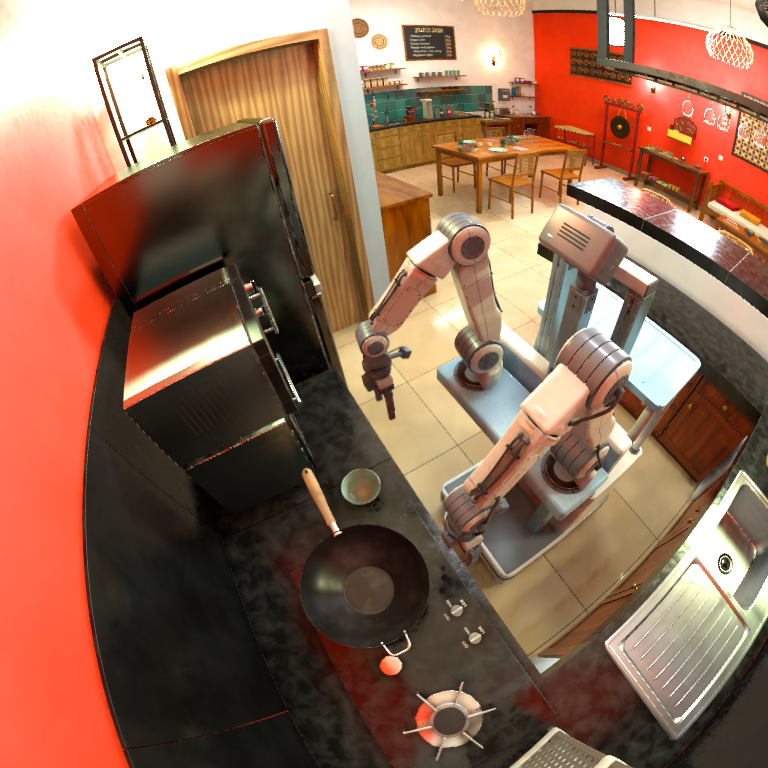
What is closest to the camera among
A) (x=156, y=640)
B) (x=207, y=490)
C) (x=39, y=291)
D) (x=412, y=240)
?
(x=156, y=640)

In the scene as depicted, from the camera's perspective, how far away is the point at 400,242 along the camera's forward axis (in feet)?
8.37

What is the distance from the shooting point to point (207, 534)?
3.057ft

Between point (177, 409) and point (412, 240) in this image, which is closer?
point (177, 409)

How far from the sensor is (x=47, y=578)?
28.9cm

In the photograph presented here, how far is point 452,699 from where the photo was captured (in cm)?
65.0

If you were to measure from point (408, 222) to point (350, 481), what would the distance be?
6.678 feet

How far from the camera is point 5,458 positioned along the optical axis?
1.003 feet

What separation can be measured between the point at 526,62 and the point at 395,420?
8.64m

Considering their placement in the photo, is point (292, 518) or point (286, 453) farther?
point (292, 518)

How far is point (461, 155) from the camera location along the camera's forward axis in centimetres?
372.8

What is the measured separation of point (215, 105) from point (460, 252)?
1.76m

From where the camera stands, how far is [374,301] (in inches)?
104.79

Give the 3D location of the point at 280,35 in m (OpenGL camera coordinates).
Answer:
(-0.524, 1.765, -1.176)

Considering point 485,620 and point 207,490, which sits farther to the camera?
point 207,490

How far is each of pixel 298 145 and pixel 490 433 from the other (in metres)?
1.91

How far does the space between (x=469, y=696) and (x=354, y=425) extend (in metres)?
0.94

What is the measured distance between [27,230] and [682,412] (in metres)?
2.71

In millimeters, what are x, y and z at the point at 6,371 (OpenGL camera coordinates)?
(-615, 20, -360)

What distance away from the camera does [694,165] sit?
370.2cm

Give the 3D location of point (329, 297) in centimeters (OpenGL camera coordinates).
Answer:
(-40.0, 63.5, -259.3)

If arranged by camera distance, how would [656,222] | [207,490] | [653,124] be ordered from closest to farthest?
[207,490] → [656,222] → [653,124]

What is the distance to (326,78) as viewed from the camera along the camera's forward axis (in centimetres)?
144.7
